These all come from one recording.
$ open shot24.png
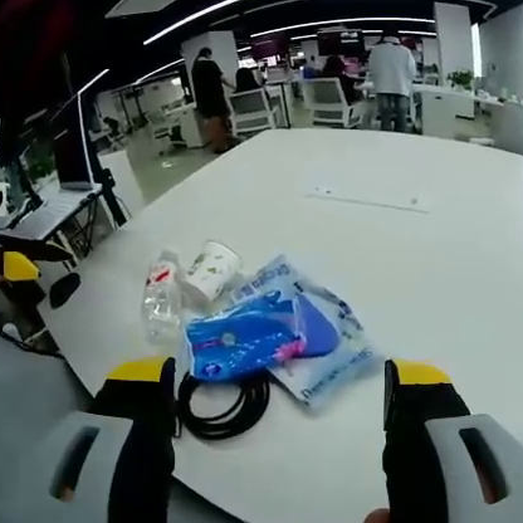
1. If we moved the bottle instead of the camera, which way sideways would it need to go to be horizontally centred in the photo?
Right
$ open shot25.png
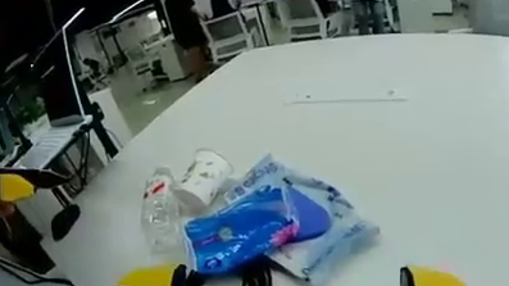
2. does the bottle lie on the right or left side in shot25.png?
Left
